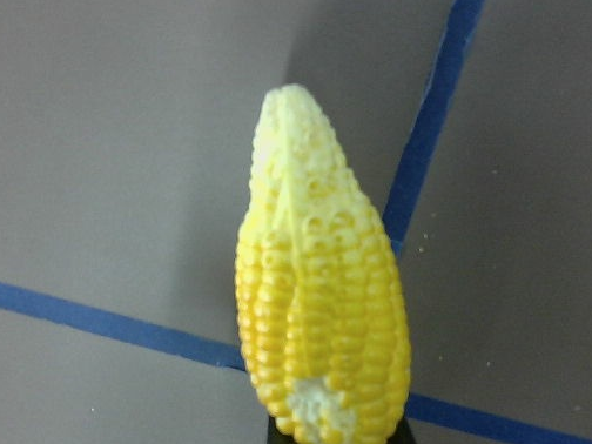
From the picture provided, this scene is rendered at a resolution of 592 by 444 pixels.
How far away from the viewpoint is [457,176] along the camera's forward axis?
0.19 meters

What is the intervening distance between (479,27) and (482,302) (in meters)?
0.10

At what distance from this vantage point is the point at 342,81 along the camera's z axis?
0.619 feet

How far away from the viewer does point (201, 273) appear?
7.83 inches

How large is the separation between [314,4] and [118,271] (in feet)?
0.38

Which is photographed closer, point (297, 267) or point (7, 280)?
point (297, 267)

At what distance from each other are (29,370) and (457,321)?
0.533 feet

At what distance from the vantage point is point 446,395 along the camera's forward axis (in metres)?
0.20

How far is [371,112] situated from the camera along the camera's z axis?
190 mm

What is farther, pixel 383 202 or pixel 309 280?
pixel 383 202

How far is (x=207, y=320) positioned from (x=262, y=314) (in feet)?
0.26

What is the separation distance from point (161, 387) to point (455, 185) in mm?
132

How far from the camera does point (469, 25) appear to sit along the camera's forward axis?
186 mm

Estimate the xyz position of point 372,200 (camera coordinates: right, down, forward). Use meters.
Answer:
(0.027, -0.008, 0.194)

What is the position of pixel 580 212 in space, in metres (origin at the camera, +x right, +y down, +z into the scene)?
(0.101, -0.003, 0.193)

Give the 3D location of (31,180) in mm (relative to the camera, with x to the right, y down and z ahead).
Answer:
(-95, -15, 195)

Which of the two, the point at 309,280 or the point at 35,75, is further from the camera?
the point at 35,75

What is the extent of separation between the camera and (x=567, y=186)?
0.19 metres

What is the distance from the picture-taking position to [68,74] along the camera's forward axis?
0.19 m

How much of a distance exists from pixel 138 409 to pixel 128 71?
12.5cm

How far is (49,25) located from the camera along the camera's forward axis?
0.614 ft
